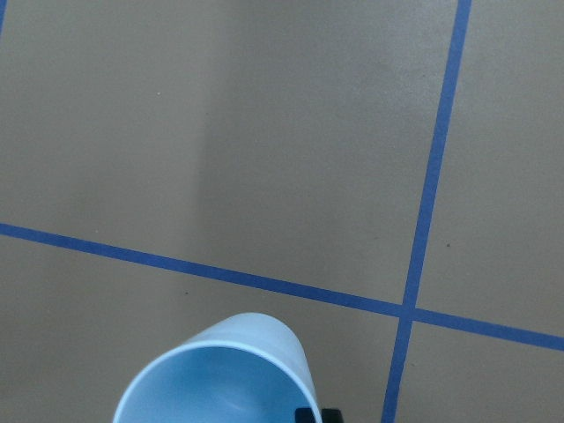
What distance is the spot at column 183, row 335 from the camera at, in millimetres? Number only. 335
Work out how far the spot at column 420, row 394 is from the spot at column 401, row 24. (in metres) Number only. 0.29
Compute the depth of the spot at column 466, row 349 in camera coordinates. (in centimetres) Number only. 31
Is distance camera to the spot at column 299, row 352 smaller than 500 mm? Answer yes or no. yes
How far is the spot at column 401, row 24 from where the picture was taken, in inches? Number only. 13
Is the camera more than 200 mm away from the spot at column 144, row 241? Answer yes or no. yes
